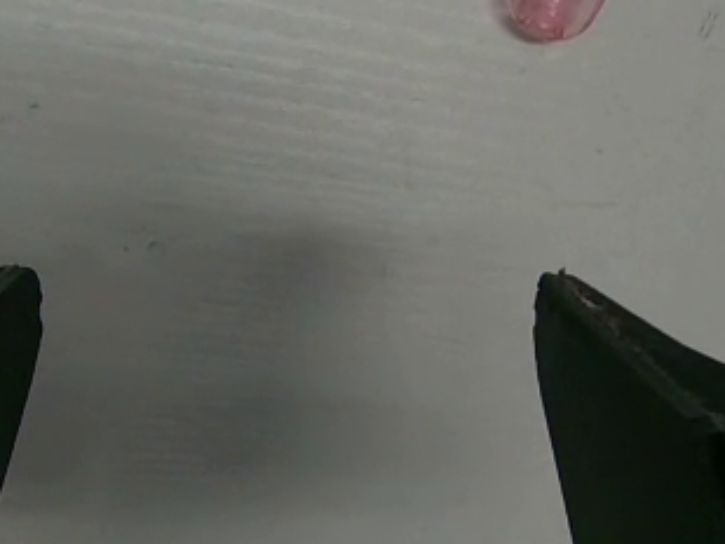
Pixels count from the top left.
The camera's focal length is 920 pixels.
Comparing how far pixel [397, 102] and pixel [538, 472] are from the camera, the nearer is pixel [397, 102].
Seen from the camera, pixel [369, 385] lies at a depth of 240 mm.
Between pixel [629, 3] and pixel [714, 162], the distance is 48 mm.
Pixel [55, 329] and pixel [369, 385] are 79 mm apart.
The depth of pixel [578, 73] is 220 mm.
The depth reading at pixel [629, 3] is 216 mm.
